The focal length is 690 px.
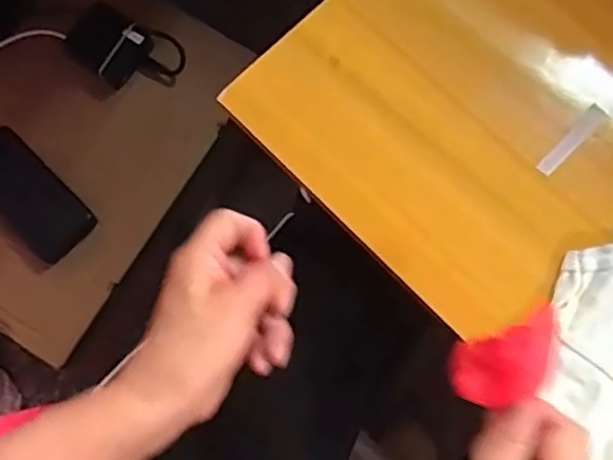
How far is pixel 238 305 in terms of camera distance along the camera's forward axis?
383 millimetres

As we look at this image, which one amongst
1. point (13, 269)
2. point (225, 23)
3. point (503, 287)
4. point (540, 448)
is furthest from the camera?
point (225, 23)

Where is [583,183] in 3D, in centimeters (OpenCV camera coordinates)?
(17.4, -3.0, 43.9)

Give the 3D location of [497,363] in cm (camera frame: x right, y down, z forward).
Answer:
(9.5, 6.6, 34.9)

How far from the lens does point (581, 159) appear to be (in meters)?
0.44

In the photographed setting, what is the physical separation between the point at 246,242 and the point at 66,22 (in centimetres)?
48.6

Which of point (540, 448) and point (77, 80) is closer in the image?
point (540, 448)

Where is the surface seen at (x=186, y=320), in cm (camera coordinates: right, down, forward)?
(-6.4, 4.8, 36.7)

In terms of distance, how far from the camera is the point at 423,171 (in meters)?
0.44

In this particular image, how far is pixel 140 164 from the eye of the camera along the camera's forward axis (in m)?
0.77

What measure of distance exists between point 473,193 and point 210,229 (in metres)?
0.17

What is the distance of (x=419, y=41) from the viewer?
460 mm

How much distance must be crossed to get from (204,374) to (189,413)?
0.02 m

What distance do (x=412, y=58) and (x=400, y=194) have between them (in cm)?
9.5

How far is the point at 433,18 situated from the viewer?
470 millimetres

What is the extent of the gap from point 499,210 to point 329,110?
0.12 metres

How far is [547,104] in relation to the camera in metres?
0.45

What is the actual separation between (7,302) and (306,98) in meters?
0.45

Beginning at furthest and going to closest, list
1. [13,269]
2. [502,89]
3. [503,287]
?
[13,269] > [502,89] > [503,287]

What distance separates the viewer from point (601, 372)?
0.41m

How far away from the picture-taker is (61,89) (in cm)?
76.9

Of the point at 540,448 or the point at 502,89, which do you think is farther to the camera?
the point at 502,89

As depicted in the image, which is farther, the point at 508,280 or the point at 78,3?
the point at 78,3
